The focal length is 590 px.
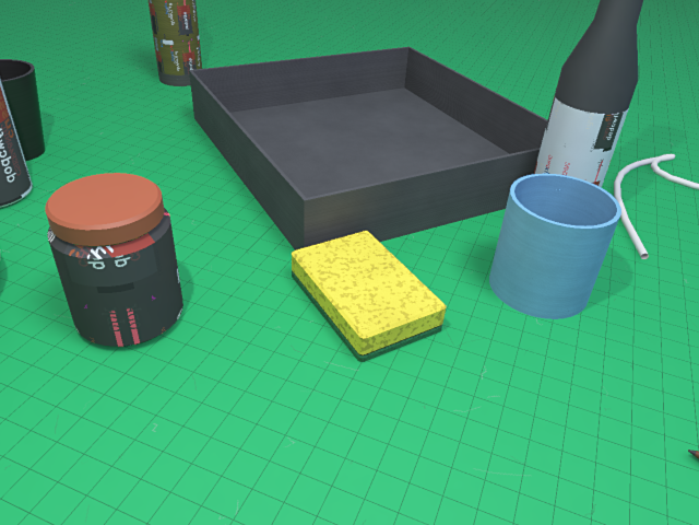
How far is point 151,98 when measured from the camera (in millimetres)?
741

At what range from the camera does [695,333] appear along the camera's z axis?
0.432 metres

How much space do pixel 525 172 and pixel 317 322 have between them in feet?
0.858

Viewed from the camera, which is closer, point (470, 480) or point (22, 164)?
point (470, 480)

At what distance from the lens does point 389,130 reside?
2.271 ft

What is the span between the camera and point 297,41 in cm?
97.6

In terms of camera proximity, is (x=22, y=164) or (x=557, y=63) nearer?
(x=22, y=164)

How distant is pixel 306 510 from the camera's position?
0.999 feet

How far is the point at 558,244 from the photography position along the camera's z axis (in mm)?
398

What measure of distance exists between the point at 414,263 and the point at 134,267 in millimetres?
225

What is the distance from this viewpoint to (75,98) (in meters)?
0.728

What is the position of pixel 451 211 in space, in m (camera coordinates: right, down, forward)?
(0.093, -0.046, 0.530)

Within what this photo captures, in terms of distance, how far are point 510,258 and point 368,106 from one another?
38.7 centimetres

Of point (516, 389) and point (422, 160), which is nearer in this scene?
point (516, 389)

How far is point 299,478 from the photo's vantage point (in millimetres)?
319

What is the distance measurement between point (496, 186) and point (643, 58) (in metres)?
0.653

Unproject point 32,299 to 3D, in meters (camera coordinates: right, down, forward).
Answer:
(-0.229, 0.026, 0.426)
